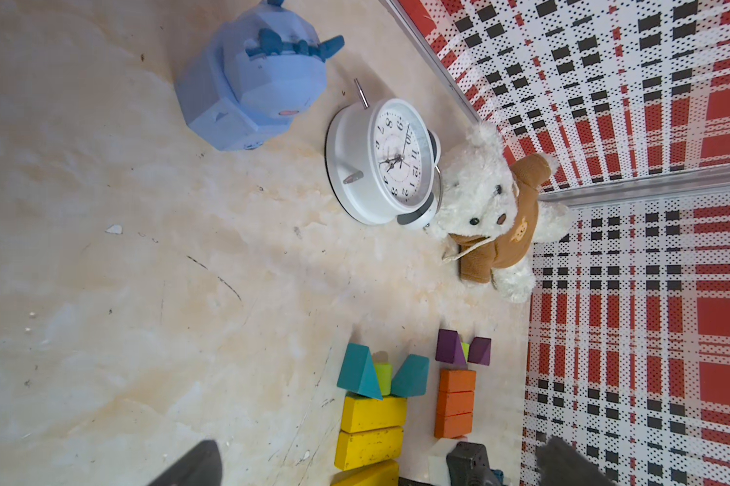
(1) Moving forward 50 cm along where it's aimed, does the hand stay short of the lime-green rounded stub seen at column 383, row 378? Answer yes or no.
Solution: No.
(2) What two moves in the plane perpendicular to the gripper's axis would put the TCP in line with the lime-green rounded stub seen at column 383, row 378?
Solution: Right by 0.6 cm, then down by 16.4 cm.
